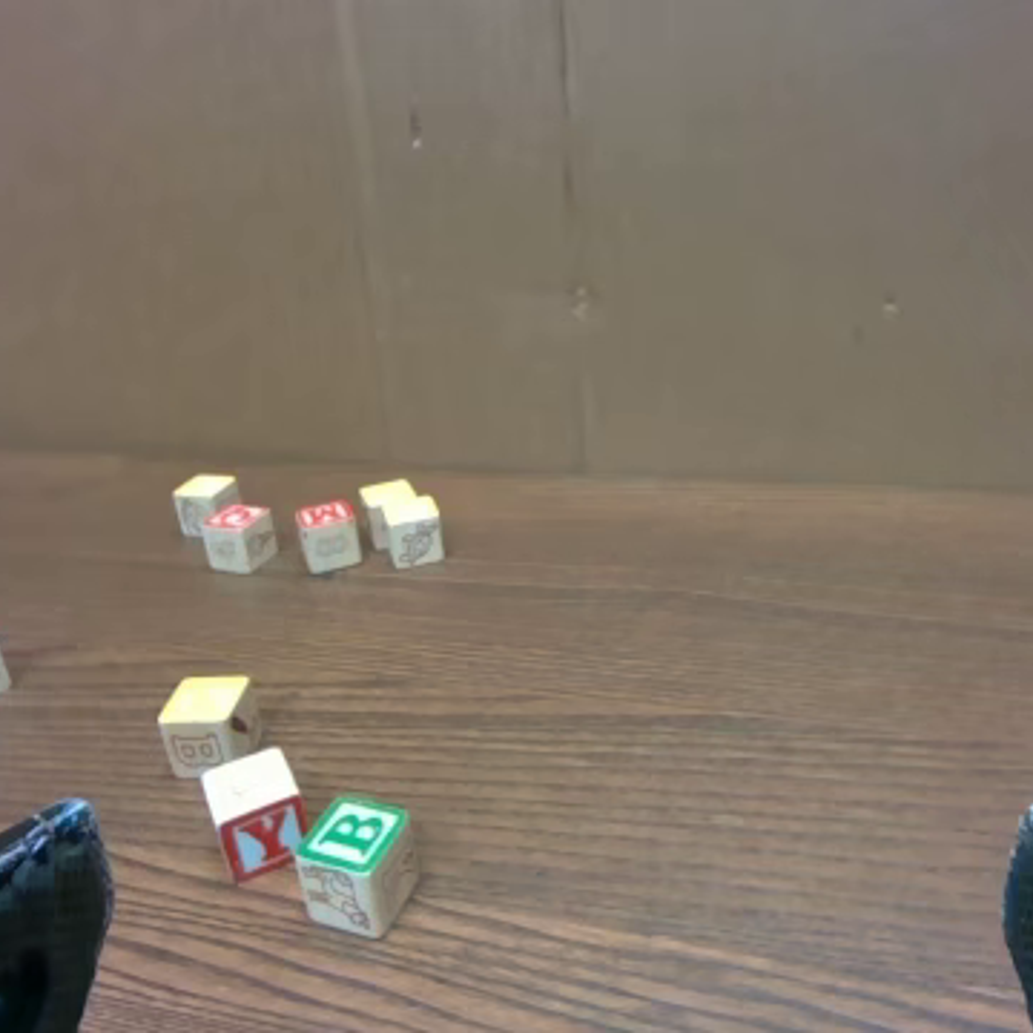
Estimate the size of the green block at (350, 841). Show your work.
Real span ≈ 2.7 cm
Endpoints: (334, 867), (375, 802)
Span in pixels = √((375 - 334)² + (867 - 802)²) = 77 px
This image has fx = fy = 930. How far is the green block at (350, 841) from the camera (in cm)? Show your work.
Depth = focal length × real span / span in pixels = 930 × 2.7 / 77 = 32.6 cm
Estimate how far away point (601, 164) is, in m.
0.56
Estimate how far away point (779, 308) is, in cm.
57.0
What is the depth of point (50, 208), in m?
0.68
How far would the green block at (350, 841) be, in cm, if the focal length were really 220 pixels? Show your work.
Depth = focal length × real span / span in pixels = 220 × 2.7 / 77 = 7.7 cm
